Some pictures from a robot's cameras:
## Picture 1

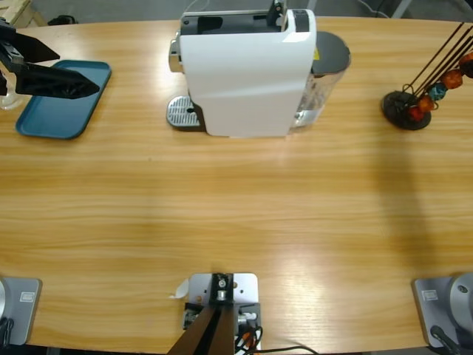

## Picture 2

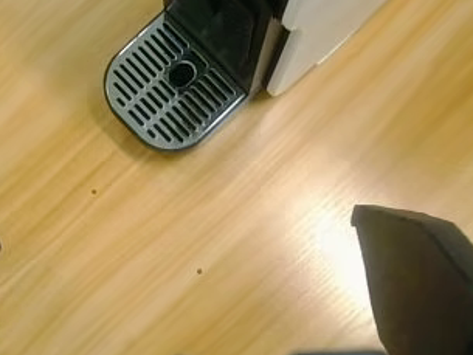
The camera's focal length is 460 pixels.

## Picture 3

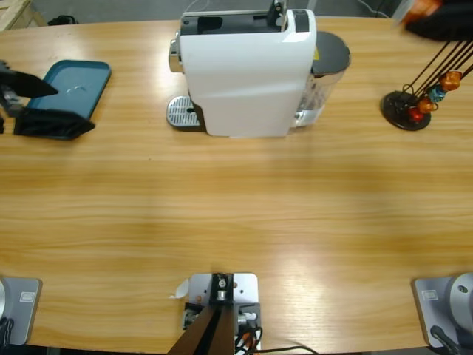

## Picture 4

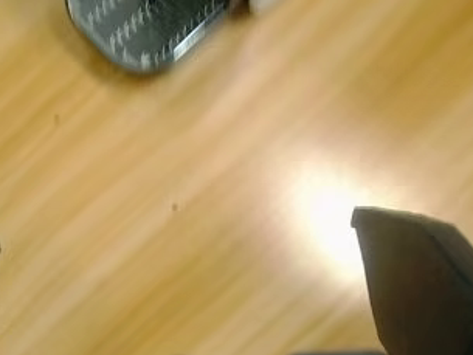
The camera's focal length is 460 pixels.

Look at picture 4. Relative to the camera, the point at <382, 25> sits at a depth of 35.0 centimeters.
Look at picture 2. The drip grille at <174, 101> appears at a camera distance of 32.7 centimeters.
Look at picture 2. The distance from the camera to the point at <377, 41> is 38.6 centimeters.
